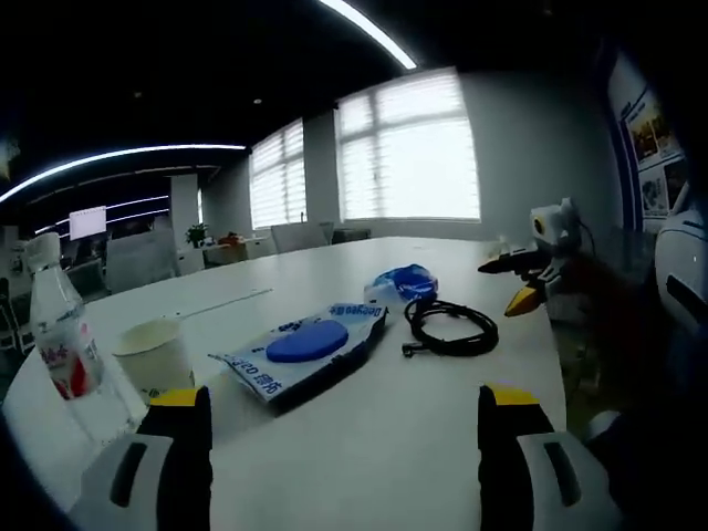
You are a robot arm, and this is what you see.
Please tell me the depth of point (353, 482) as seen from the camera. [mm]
About 105 millimeters

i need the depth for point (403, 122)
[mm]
About 2109 millimeters

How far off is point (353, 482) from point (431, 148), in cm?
About 256.1 centimeters

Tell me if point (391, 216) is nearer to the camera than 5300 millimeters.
Yes

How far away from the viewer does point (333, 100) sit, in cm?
About 254.4 centimeters

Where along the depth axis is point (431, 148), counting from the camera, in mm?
About 2011 millimeters

